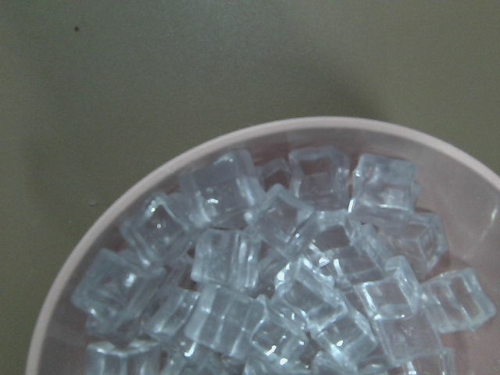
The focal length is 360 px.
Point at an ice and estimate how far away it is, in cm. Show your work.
Pixel: (457, 302)
Endpoints: (429, 315), (482, 289)
Apparent size = √((482 − 429)² + (315 − 289)²) = 59 px
Actual size ≈ 2.7 cm
Depth = focal length × actual size / apparent size = 360 × 2.7 / 59 = 16.5 cm
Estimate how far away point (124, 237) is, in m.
0.125
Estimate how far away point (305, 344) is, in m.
0.165
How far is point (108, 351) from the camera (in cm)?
14.6
